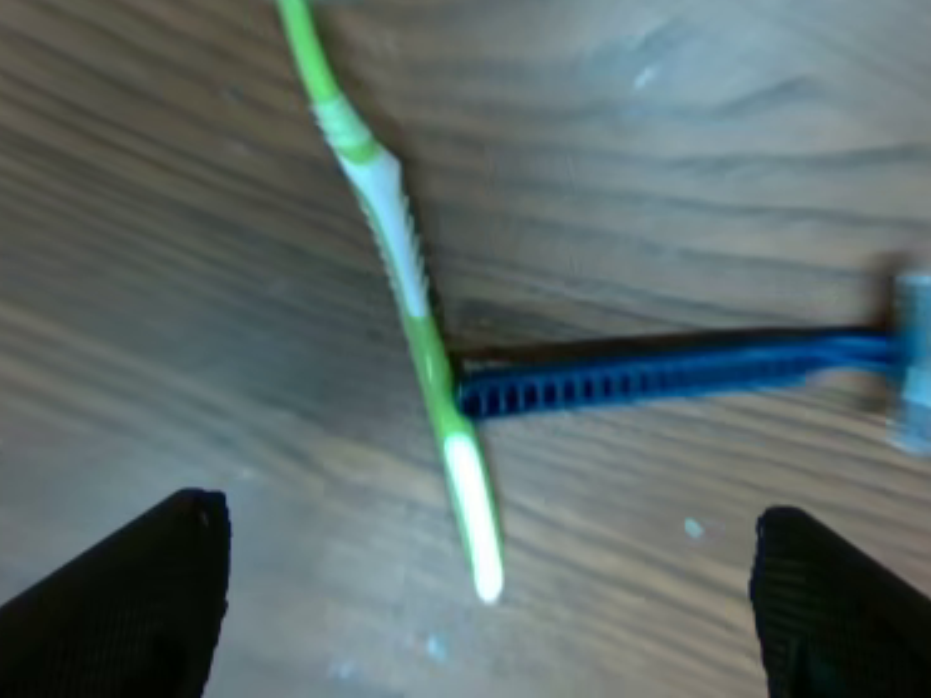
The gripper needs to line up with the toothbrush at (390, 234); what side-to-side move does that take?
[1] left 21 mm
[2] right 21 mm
[1]
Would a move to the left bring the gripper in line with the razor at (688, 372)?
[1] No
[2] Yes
[1]
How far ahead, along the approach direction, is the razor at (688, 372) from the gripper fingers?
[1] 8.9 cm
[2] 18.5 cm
[1]
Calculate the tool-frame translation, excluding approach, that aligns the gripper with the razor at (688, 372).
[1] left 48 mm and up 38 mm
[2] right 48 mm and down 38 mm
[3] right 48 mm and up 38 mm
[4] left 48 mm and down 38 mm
[2]
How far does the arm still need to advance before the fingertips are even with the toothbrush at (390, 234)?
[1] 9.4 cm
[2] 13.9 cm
[1]
